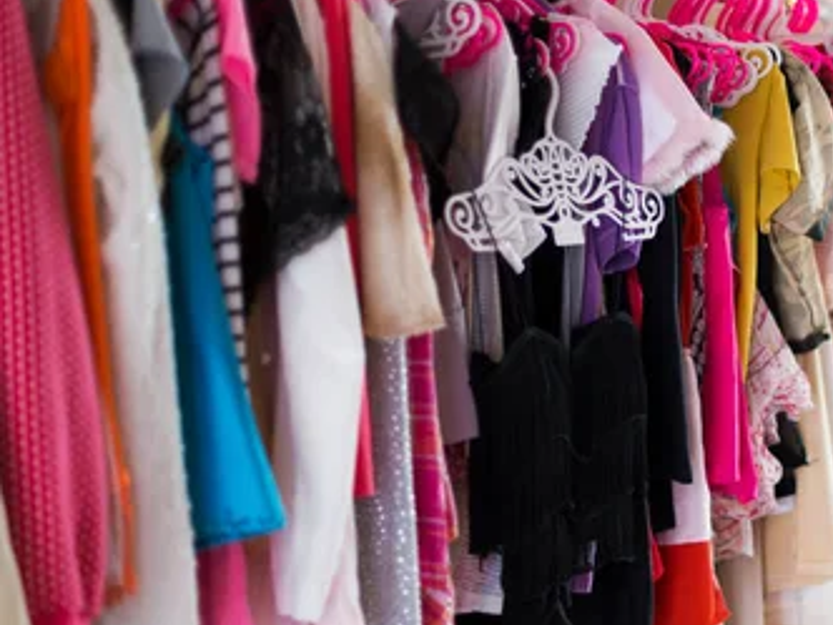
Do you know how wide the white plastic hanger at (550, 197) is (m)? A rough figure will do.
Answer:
About 0.3 m.
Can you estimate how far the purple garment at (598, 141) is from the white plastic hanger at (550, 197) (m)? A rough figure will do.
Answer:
About 0.2 m.
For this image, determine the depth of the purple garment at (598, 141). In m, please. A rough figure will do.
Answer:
About 3.8 m.
